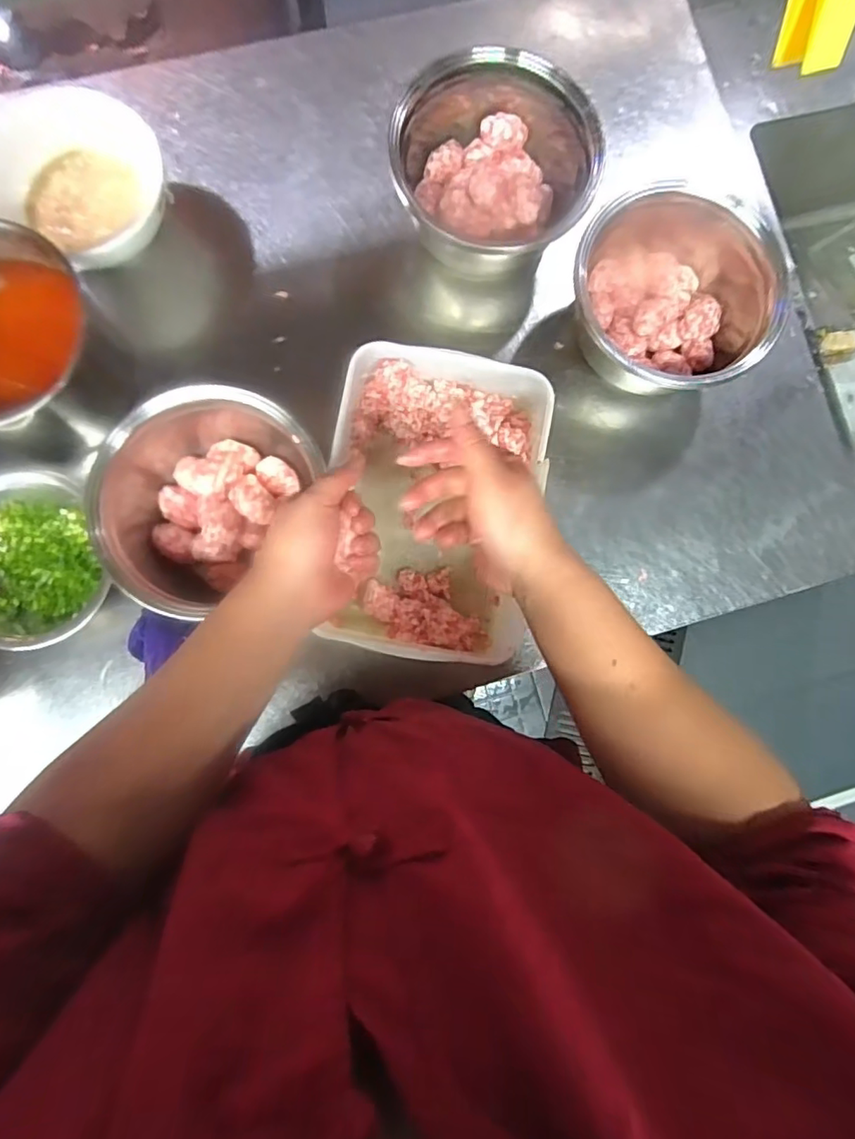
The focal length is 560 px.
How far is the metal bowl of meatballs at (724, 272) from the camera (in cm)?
60.4
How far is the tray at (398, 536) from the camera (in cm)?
58.4
